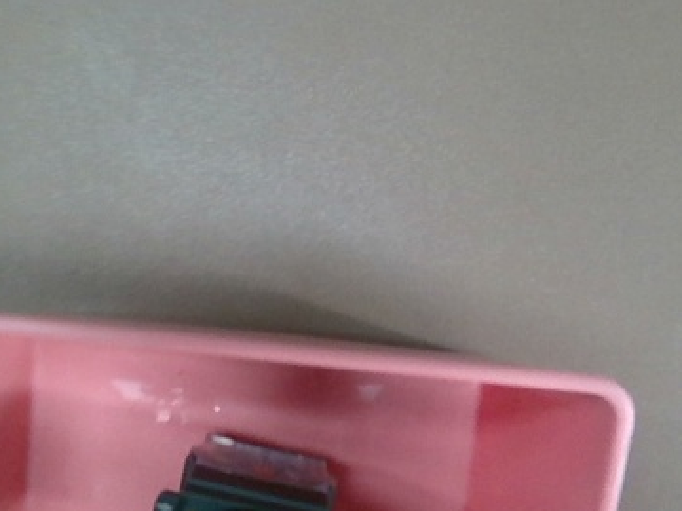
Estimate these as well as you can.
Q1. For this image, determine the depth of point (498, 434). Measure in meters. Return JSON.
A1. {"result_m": 0.197}

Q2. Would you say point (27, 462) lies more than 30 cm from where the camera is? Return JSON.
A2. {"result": false}

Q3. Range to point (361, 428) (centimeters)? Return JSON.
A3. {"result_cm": 20.6}

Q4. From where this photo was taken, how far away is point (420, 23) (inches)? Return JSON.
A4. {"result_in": 8.2}

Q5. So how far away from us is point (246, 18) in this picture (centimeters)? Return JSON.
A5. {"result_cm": 20.2}

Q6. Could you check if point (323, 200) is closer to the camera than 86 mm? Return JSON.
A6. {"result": false}

